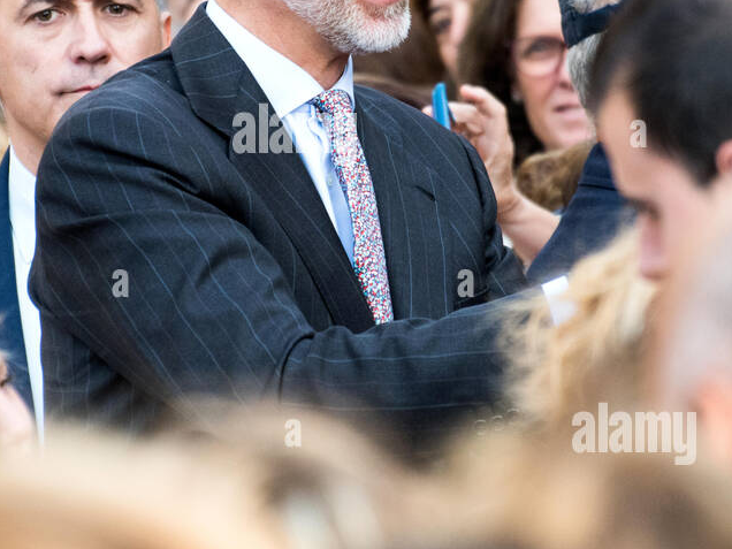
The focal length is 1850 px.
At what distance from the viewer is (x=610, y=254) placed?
2.23 metres

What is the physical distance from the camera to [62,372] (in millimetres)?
2698

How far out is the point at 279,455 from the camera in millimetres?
1490

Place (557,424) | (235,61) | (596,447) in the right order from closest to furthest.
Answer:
(596,447), (557,424), (235,61)

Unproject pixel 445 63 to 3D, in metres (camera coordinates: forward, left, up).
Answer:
(4.47, -0.19, 0.51)

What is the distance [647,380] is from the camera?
6.14 ft

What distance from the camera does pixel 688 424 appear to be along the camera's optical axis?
5.11 feet

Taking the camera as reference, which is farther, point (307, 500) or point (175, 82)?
point (175, 82)

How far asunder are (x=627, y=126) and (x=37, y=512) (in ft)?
3.31

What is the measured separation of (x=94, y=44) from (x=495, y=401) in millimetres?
1488

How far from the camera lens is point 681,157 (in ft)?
6.40

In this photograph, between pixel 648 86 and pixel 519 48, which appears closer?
pixel 648 86

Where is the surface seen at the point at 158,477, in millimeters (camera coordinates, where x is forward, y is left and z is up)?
(1258, 141, -137)

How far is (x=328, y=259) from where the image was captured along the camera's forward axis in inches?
104

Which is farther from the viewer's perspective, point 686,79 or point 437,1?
point 437,1

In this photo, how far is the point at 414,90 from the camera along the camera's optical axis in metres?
4.01

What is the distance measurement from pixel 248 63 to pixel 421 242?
0.38m

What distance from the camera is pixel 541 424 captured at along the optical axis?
7.25ft

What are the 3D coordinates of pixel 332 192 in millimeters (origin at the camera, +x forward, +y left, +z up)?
(2761, 51, 122)

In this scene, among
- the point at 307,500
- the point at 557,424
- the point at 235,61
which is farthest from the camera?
the point at 235,61

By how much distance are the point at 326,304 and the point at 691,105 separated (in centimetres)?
83

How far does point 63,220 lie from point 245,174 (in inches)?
10.6

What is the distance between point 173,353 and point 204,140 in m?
0.33
